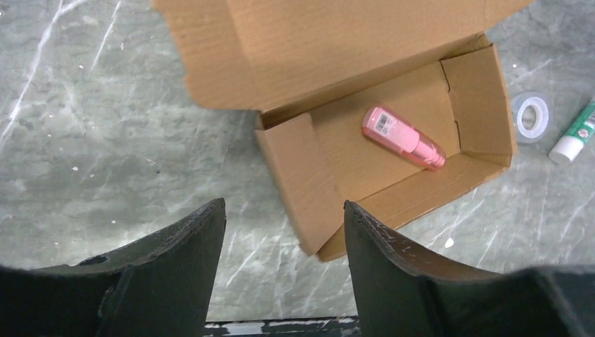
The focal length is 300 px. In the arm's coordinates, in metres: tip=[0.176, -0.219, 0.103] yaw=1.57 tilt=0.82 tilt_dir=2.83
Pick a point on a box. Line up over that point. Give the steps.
Box: pixel (300, 60)
Spot straight below the gripper: (252, 178)
Error right in the picture: about 0.020 m
Error up in the picture: about 0.080 m
Picture right, in the arm's axes = (cos(yaw), sin(yaw)) = (cos(1.57), sin(1.57)) = (0.001, 1.000)
Picture up, in the arm's axes = (-sin(yaw), cos(yaw)) = (-1.000, 0.001)
Move = error right * picture right + error up * picture up = 0.020 * (0.001, 1.000) + 0.080 * (-1.000, 0.001) = (-0.080, 0.020) m
New position = tip + move = (0.176, -0.219) + (-0.080, 0.020) = (0.096, -0.199) m
Length of the move = sqrt((-0.080)^2 + 0.020^2) = 0.082 m
Lined up before the move (within 0.02 m)? 0.082 >= 0.02, so no
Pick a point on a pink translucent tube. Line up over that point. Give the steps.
Pink translucent tube: pixel (387, 129)
Spot straight below the gripper: (252, 178)
Error right in the picture: about 0.105 m
Error up in the picture: about 0.040 m
Picture right, in the arm's axes = (cos(yaw), sin(yaw)) = (cos(1.57), sin(1.57)) = (0.001, 1.000)
Picture up, in the arm's axes = (-sin(yaw), cos(yaw)) = (-1.000, 0.001)
Move = error right * picture right + error up * picture up = 0.105 * (0.001, 1.000) + 0.040 * (-1.000, 0.001) = (-0.040, 0.105) m
New position = tip + move = (0.176, -0.219) + (-0.040, 0.105) = (0.136, -0.114) m
Length of the move = sqrt((-0.040)^2 + 0.105^2) = 0.112 m
Lined up before the move (within 0.02 m)? 0.112 >= 0.02, so no
